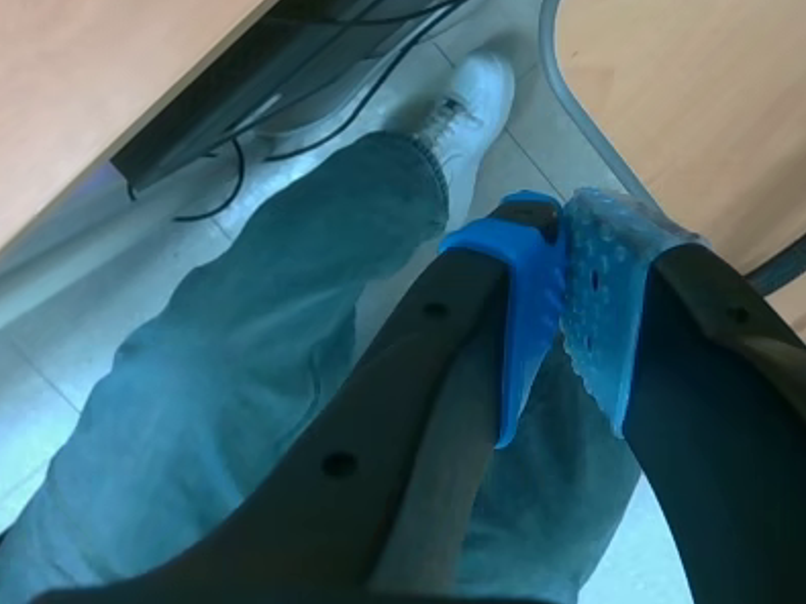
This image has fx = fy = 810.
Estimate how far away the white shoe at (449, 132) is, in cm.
111.2
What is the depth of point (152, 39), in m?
0.43
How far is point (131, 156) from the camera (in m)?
0.60
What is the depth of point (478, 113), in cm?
109.2
